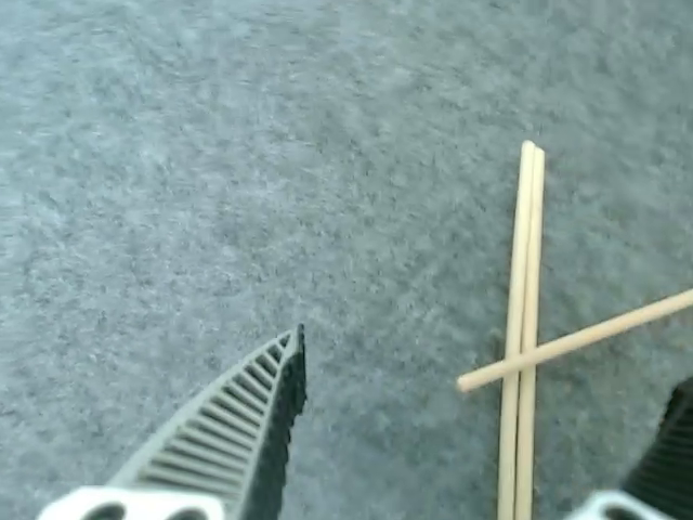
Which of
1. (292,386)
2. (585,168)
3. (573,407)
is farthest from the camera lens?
(585,168)

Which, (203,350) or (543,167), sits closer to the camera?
(203,350)

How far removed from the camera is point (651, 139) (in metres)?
0.223

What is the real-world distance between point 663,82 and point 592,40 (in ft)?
0.128

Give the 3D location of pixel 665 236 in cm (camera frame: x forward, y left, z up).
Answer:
(21.2, -13.9, 1.1)

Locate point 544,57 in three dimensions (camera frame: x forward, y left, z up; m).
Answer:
(0.226, -0.092, 0.094)

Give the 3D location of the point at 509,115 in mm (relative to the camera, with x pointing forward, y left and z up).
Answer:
(216, -73, 64)

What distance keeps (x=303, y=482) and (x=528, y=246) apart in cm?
12.5

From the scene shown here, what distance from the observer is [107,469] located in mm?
165

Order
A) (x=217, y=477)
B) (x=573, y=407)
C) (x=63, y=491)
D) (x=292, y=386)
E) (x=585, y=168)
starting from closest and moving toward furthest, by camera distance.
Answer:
(x=217, y=477) → (x=292, y=386) → (x=63, y=491) → (x=573, y=407) → (x=585, y=168)

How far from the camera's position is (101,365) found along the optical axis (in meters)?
0.172

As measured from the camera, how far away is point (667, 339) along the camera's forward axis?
201mm

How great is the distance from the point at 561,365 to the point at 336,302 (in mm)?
92

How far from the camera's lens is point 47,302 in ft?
0.574

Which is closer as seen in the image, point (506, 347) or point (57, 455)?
point (57, 455)

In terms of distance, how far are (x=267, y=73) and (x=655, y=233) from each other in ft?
0.590

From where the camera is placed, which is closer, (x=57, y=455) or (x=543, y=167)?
(x=57, y=455)

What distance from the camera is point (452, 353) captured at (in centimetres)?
18.8

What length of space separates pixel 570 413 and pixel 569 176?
99 mm

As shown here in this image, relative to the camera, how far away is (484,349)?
0.190 meters

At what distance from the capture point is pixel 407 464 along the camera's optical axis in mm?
176

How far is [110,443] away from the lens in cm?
16.7

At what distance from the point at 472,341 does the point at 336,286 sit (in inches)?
2.26
